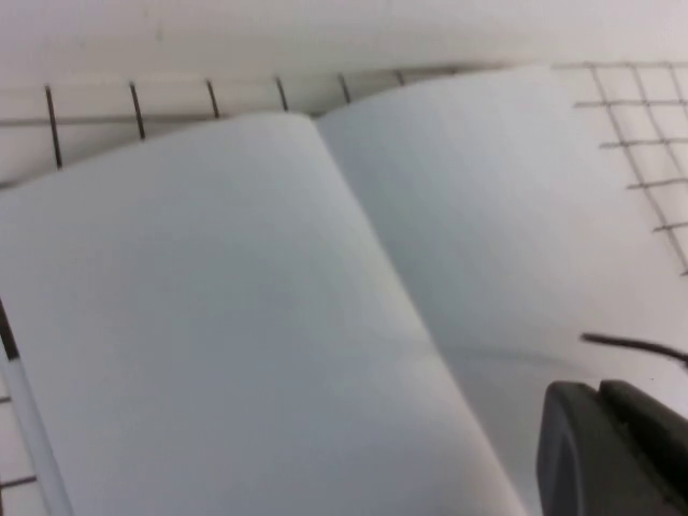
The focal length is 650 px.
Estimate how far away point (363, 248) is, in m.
0.43
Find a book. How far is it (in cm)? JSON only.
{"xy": [285, 314], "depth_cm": 40.2}
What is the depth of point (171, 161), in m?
0.43
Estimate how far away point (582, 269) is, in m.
0.48
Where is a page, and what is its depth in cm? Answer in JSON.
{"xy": [230, 357], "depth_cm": 38.7}
